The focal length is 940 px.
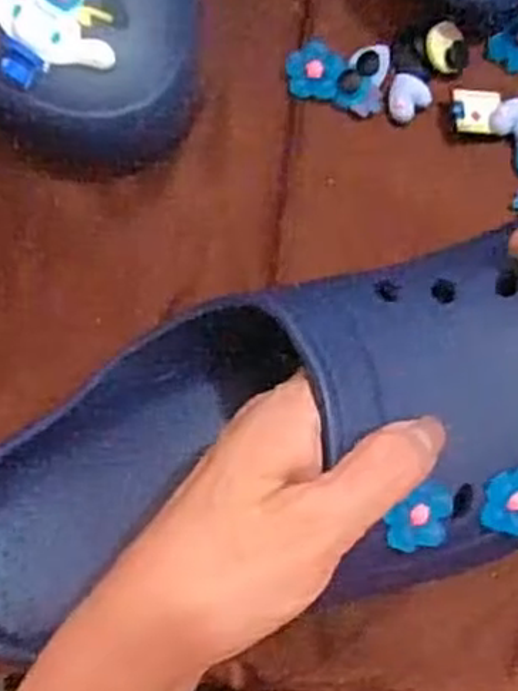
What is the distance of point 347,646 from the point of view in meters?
0.36

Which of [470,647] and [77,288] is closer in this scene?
[470,647]

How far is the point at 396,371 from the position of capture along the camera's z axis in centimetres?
30.0

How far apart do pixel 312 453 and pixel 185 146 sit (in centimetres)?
19.3

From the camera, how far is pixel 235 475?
0.884 ft

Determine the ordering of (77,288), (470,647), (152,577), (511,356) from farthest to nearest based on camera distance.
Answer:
(77,288), (470,647), (511,356), (152,577)

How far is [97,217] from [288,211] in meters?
0.08

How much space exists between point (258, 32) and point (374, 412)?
0.22 metres

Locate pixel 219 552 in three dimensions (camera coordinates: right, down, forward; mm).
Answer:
(-11, 56, 253)

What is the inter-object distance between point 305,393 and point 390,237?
0.14m

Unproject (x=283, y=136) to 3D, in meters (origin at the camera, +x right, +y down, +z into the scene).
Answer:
(0.011, -0.090, 0.421)

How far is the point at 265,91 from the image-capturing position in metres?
0.43

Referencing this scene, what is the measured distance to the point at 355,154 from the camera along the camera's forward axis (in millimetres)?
415

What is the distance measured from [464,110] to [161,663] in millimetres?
268

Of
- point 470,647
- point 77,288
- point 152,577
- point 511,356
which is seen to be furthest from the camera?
point 77,288

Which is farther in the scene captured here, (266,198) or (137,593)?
(266,198)

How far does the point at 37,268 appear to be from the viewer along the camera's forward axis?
409mm

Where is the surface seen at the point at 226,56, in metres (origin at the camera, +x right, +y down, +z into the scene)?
(-0.013, -0.126, 0.433)

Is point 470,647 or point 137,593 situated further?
point 470,647

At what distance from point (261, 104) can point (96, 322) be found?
0.12 meters

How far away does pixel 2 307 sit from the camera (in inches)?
15.92

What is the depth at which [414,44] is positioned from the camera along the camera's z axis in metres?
0.42

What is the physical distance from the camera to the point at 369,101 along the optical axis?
41.8cm
